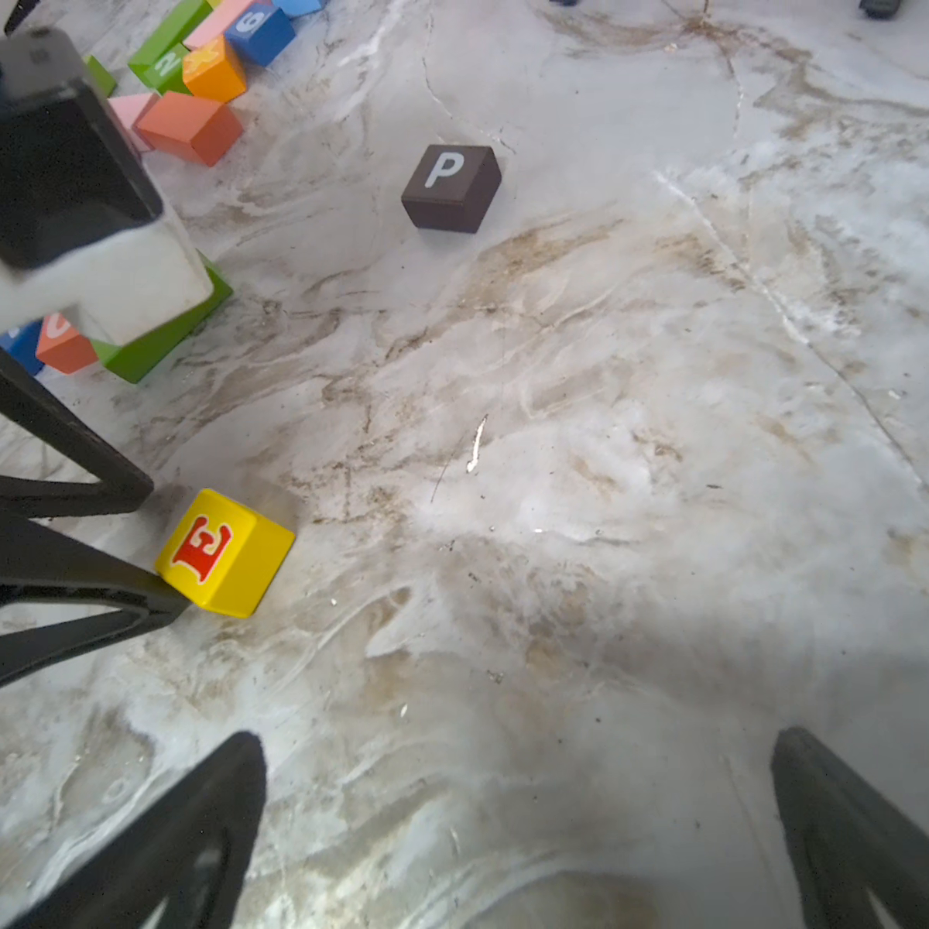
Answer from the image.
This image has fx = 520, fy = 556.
1. Sideways bump of the yellow cube located at 224,553 with the gripper: trailing edge is left or right, camera view?
Right
2. Viewing the camera frame through a mirror by mistake, on which side of the gripper would the blue cube located at 260,33 seem to be, right or left?
Right
3. Suppose a robot must pull the blue cube located at 260,33, not push it, so it lines up with the image centre. Which side of the blue cube located at 260,33 should the gripper hold, right or left?
Right
4. Scanning the picture right to left like Arabic text, which would you reach first, the block located at 456,179 or the yellow cube located at 224,553?
The block
5. Moving at the same steady speed straight from the camera, which could the gripper reach first, the blue cube located at 260,33 or the yellow cube located at 224,553?
The yellow cube
